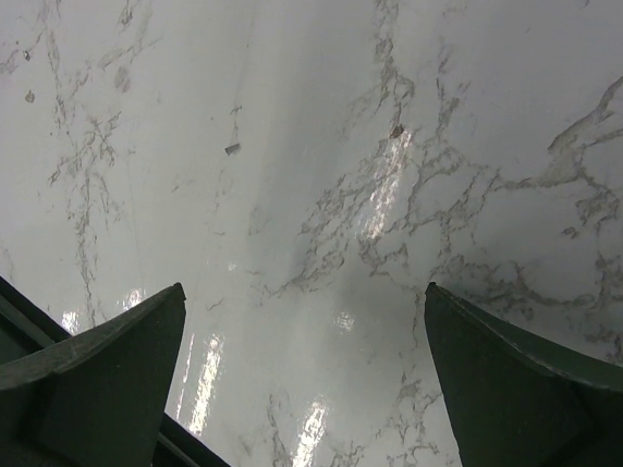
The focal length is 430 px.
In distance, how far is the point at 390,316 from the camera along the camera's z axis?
0.16m

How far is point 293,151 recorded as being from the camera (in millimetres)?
176

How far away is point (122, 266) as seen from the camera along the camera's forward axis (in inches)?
9.52

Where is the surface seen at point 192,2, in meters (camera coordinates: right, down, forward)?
(-0.055, -0.106, 0.194)

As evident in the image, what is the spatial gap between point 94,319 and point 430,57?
0.24 m

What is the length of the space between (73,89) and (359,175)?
18.9 cm

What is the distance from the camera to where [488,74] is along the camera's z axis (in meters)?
0.14

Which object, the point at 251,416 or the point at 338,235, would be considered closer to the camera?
the point at 338,235

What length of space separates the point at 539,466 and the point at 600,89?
0.10m

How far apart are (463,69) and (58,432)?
0.478ft

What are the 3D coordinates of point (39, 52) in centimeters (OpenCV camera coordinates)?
(-16.7, -11.1, 26.0)

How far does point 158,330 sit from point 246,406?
3.90 inches

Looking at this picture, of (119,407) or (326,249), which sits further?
(326,249)

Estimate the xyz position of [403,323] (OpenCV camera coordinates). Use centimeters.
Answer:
(3.5, 3.4, 16.0)

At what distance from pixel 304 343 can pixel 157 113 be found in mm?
134

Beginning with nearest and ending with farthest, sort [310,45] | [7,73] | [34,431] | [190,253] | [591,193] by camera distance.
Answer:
[34,431] → [591,193] → [310,45] → [190,253] → [7,73]

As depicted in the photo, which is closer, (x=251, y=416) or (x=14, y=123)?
(x=251, y=416)

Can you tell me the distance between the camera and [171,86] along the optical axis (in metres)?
0.21

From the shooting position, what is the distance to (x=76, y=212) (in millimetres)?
259

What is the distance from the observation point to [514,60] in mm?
132

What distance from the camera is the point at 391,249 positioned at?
0.16 metres

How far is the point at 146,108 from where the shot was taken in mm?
217

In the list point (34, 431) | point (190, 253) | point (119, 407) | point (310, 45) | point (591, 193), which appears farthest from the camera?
point (190, 253)
